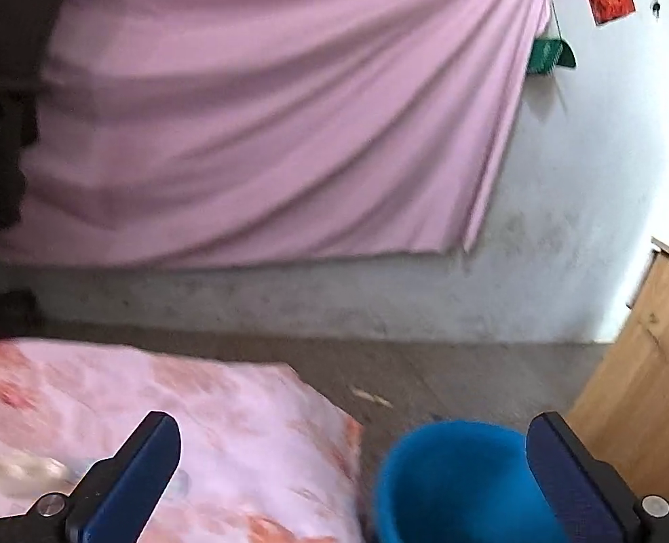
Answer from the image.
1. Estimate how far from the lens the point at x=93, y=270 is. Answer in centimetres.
It's roughly 101.7 centimetres from the lens.
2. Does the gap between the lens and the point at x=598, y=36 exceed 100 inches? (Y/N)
N
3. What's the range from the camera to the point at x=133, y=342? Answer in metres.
Maybe 1.070 metres.
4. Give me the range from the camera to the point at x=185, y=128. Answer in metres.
0.898 metres.
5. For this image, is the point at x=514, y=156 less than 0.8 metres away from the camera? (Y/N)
N
